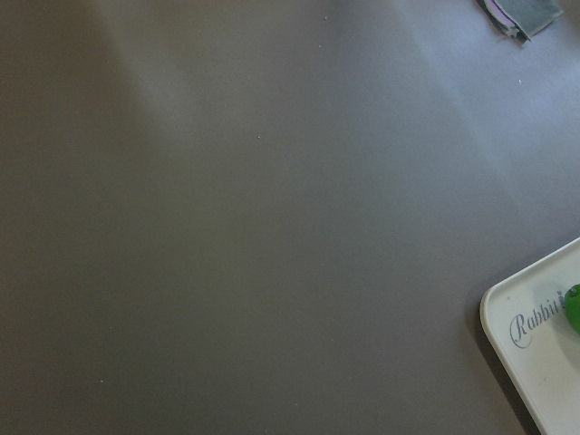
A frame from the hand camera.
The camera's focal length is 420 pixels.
Okay, the spot at pixel (66, 396) versus the spot at pixel (176, 23): which one's closer to the camera?

The spot at pixel (66, 396).

Okay, the spot at pixel (424, 343) versus the spot at pixel (306, 46): which one's closer to the camera?

The spot at pixel (424, 343).

Okay, the spot at pixel (117, 314) versus the spot at pixel (181, 66): which one's closer to the camera?

The spot at pixel (117, 314).

Need depth of the spot at pixel (137, 49) from the camera. Measure in centimeters.

Approximately 38.0 centimetres.

Not the pixel distance, the real one: how far is the spot at pixel (424, 343) from the spot at pixel (176, 23)? Measure in centimeters.

Approximately 37.2 centimetres.

